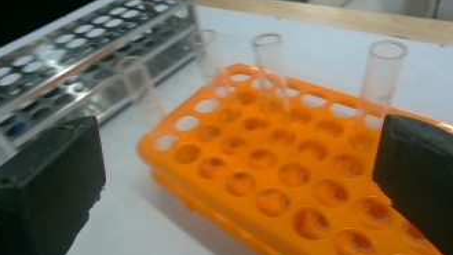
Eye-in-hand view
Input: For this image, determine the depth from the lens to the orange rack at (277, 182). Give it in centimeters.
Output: 17.2 centimeters from the camera.
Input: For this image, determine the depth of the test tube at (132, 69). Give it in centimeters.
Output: 16.5 centimeters from the camera.
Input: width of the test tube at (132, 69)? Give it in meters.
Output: 0.015 meters
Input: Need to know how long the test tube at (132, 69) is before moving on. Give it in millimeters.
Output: It measures roughly 45 millimeters.
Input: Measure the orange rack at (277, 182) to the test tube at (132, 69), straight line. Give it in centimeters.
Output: ~10.3 centimeters
